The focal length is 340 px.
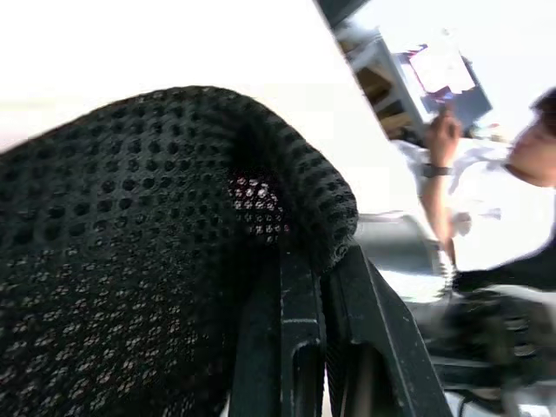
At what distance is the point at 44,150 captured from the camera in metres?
0.07

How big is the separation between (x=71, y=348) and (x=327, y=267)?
2.23 inches

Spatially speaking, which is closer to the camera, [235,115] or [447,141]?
[235,115]

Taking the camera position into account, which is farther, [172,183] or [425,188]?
[425,188]

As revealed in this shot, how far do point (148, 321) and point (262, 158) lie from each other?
4.8 cm

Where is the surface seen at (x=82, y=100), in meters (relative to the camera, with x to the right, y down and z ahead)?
(-0.114, -0.064, 0.197)

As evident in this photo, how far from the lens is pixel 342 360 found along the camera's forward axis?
0.06 meters

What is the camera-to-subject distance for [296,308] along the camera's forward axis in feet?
0.21

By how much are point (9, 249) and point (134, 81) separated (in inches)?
7.86

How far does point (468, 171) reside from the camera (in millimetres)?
912

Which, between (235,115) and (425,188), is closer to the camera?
(235,115)

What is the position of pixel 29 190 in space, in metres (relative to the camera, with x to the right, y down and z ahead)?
(-0.049, -0.004, 0.066)

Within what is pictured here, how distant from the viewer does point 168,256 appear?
8.4 centimetres

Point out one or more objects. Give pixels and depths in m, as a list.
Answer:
- person (521,155): 0.852 m

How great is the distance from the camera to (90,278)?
0.239 feet

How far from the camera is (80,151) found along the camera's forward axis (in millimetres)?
70

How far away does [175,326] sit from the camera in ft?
0.27

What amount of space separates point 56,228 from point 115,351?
0.097 ft
